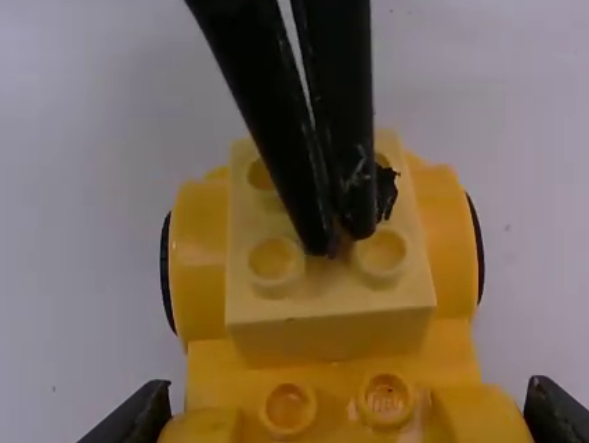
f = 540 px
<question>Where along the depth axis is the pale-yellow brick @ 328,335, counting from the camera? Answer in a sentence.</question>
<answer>The z-distance from the camera to the pale-yellow brick @ 328,335 is 0.086 metres.</answer>
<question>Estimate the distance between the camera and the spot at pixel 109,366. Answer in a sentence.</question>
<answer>From the lens, the spot at pixel 109,366 is about 0.120 metres away.</answer>
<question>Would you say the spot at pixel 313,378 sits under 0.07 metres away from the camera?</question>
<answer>No.</answer>
